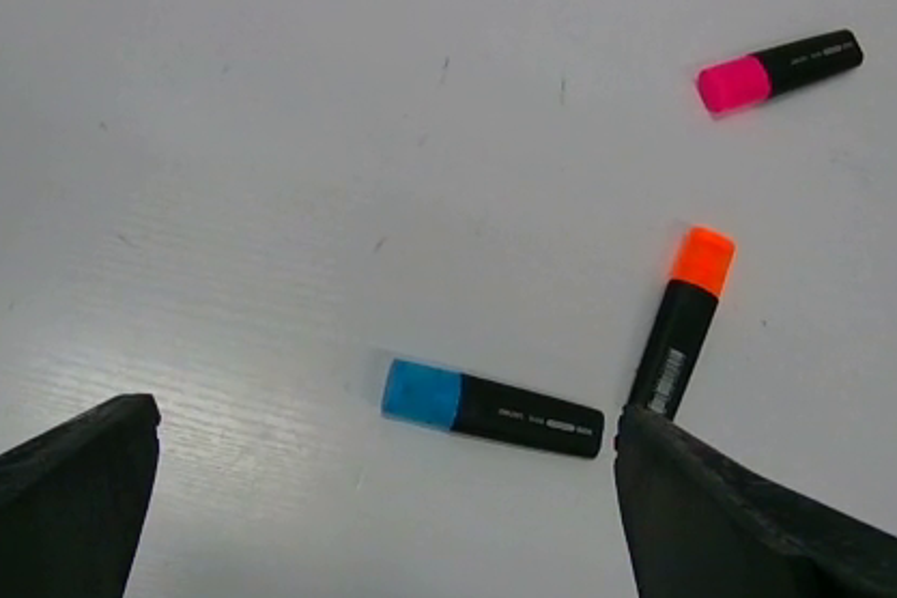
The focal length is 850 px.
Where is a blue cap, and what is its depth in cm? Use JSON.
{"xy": [422, 394], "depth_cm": 38.0}
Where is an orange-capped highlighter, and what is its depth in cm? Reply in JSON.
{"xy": [704, 259], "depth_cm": 42.2}
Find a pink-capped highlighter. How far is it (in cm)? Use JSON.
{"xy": [762, 76], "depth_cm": 45.3}
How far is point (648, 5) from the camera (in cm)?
46.7
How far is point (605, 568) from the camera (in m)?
0.395
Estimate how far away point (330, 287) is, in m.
0.397
